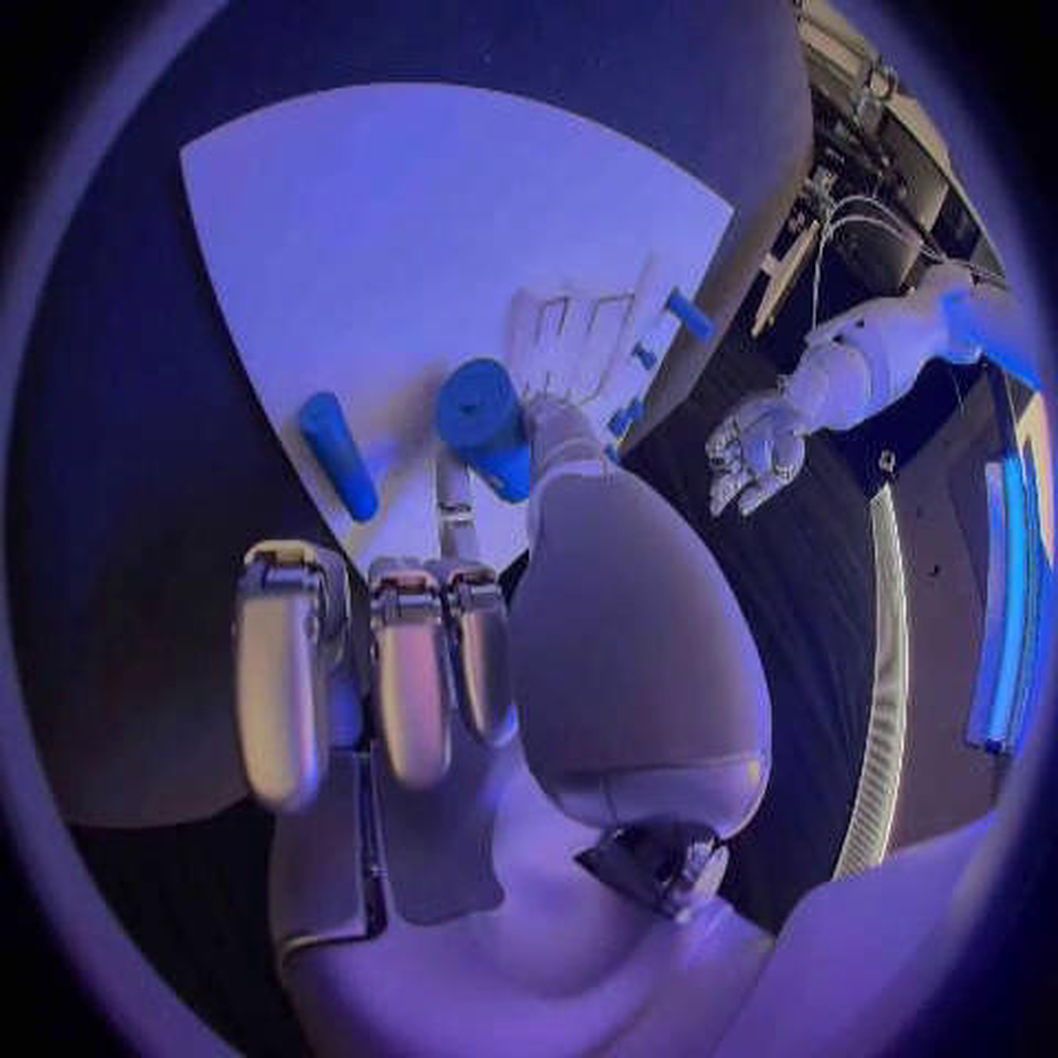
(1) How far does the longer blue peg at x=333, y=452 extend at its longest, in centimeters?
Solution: 4.3cm
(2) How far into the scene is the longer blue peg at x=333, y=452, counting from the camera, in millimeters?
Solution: 84mm
